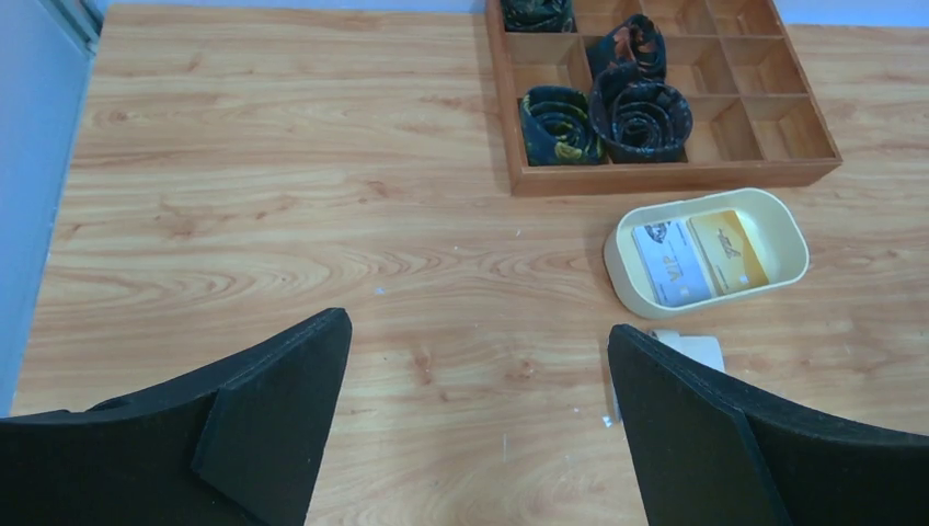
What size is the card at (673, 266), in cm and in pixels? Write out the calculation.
Physical size ≈ 8.5 cm
Edge pixels: (658, 223), (687, 304)
Apparent size = √((687 − 658)² + (304 − 223)²) = 86 px
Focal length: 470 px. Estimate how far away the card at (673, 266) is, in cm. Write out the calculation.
Distance from the camera = focal length × physical size / apparent size = 470 × 8.5 / 86 = 46.5 cm
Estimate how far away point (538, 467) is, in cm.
39.4
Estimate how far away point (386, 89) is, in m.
0.51
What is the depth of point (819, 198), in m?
0.53
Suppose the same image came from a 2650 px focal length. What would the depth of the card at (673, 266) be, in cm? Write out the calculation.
Distance from the camera = focal length × physical size / apparent size = 2650 × 8.5 / 86 = 261.9 cm
